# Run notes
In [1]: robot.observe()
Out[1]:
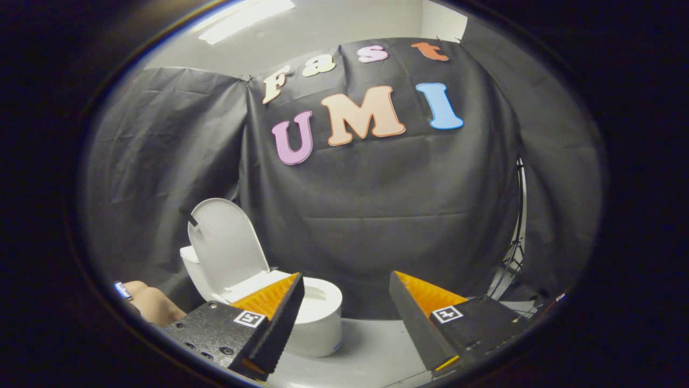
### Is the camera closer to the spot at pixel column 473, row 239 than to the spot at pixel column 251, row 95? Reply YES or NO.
YES

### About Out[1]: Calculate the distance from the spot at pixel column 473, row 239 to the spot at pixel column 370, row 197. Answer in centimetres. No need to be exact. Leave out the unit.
47

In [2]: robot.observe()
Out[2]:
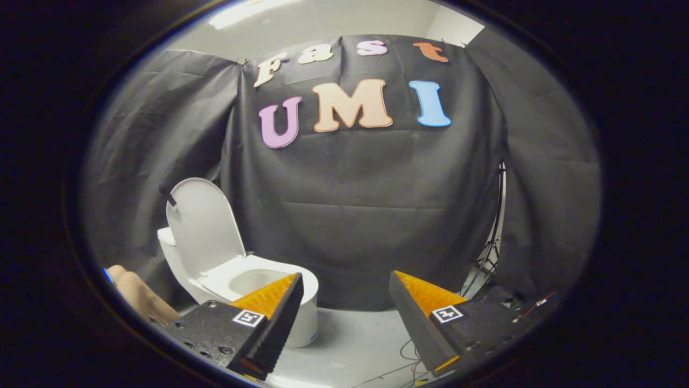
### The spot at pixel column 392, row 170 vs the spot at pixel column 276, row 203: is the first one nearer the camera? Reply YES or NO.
YES

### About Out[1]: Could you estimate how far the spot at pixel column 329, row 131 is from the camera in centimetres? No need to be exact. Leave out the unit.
68

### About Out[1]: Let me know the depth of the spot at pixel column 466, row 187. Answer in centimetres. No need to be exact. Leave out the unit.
52

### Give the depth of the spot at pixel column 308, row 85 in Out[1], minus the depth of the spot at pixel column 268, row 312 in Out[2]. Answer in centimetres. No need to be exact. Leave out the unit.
63

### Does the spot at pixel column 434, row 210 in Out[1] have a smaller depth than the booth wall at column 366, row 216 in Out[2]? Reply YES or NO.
YES

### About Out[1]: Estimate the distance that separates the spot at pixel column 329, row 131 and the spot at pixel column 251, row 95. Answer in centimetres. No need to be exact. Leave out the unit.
79

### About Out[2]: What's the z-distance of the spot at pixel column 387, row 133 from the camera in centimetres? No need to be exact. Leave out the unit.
64

